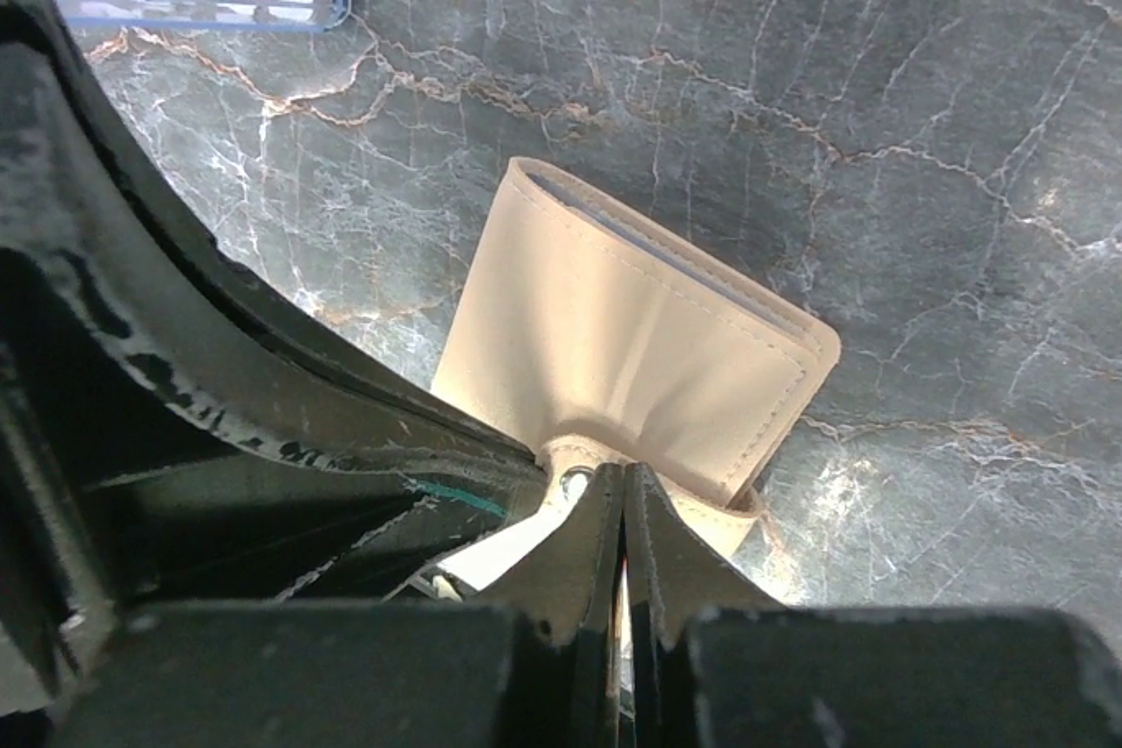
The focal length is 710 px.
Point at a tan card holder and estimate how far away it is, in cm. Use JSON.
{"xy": [627, 356], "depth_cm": 14.5}
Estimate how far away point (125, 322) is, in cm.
5.5
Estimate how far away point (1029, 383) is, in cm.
13.3
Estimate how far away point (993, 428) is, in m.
0.139
